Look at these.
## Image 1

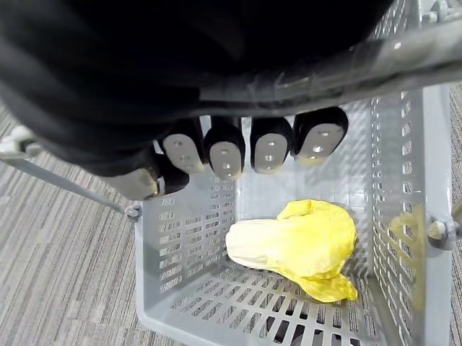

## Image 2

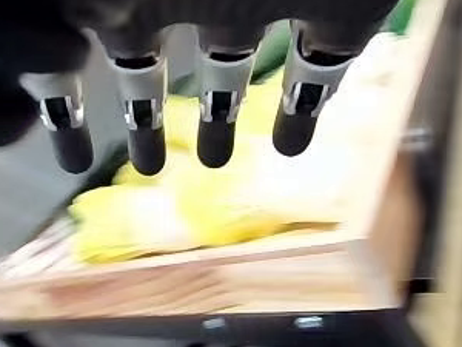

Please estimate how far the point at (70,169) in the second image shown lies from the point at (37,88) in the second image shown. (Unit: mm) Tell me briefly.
Best guess: 63 millimeters.
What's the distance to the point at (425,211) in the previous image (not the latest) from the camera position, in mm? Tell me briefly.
Around 121 millimeters.
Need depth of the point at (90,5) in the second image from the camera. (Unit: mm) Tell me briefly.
Approximately 60 millimeters.
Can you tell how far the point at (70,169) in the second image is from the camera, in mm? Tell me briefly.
179 millimeters, roughly.
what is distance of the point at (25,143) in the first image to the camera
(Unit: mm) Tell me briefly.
Approximately 133 millimeters.
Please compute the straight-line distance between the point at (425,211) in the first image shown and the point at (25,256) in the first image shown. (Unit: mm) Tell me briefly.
~1232 millimeters
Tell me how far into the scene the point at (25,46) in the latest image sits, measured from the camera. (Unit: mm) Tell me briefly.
Its depth is about 59 millimeters.
